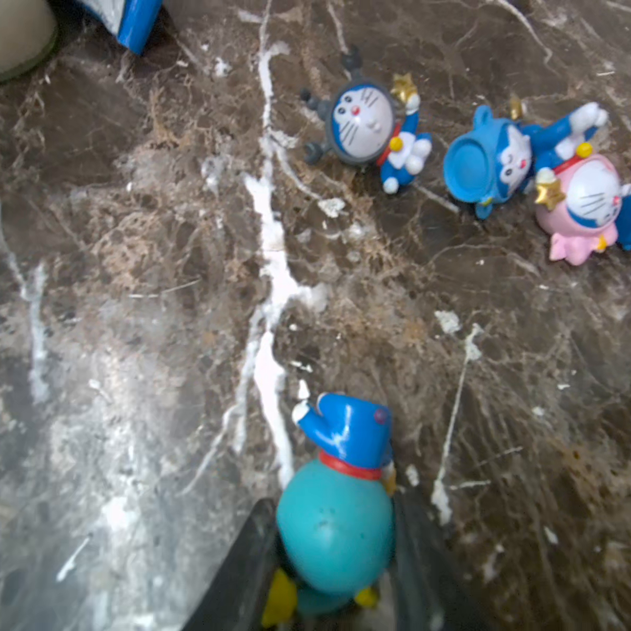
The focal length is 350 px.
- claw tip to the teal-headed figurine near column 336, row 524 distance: 1.9 centimetres
